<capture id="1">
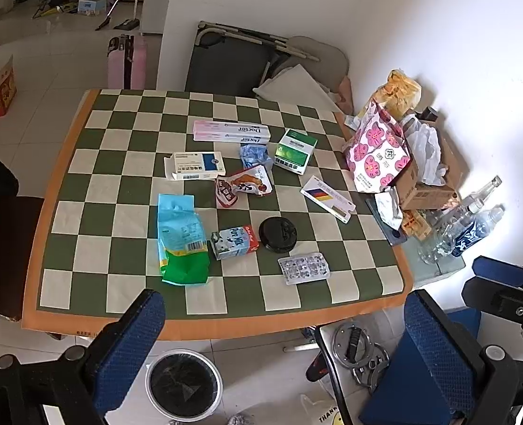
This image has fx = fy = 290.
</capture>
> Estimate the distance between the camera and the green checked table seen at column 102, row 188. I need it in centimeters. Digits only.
57.3
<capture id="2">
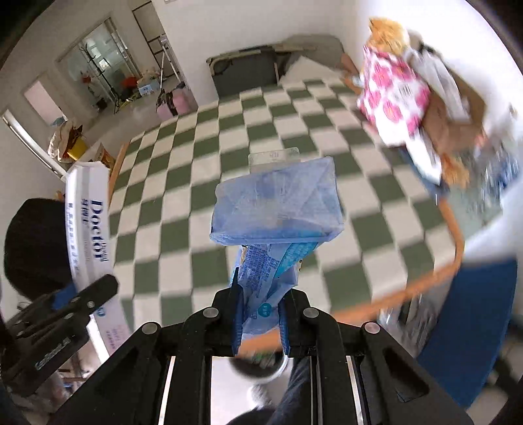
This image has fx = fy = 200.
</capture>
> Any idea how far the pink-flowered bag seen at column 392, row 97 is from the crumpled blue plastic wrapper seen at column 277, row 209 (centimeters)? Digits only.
45.5
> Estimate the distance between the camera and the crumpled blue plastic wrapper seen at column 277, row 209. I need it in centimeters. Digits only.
7.8
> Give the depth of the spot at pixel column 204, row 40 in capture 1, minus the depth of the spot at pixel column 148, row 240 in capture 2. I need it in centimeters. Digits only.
85.8
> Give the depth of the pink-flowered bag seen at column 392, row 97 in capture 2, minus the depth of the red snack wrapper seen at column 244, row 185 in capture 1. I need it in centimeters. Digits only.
-37.7
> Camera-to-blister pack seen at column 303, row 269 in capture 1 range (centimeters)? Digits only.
61.1
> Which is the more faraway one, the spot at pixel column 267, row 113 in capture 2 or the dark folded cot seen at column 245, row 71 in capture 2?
dark folded cot seen at column 245, row 71 in capture 2
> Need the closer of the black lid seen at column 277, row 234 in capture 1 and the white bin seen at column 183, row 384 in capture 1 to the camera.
black lid
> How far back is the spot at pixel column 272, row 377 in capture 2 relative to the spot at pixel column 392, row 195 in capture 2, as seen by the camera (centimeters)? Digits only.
25.5
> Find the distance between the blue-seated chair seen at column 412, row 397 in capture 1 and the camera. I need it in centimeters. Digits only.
60.3
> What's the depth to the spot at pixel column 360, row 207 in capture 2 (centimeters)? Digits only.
34.6
